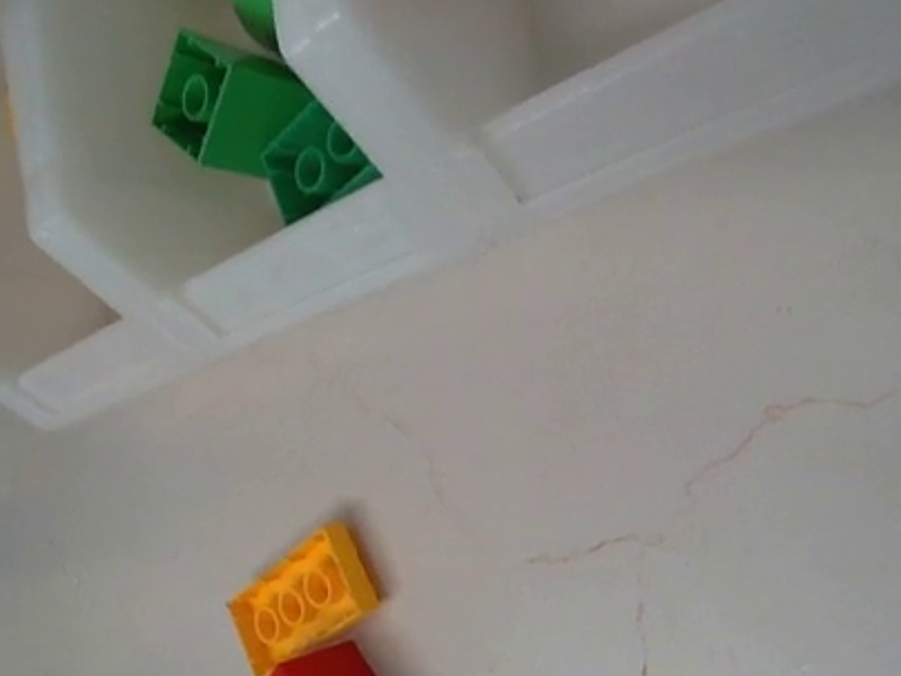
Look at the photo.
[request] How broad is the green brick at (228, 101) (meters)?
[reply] about 0.041 meters
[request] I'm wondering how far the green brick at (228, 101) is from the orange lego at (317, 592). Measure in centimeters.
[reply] about 15.7 centimeters
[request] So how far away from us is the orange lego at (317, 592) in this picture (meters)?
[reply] about 0.294 meters
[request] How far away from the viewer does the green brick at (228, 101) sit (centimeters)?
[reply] about 25.6 centimeters
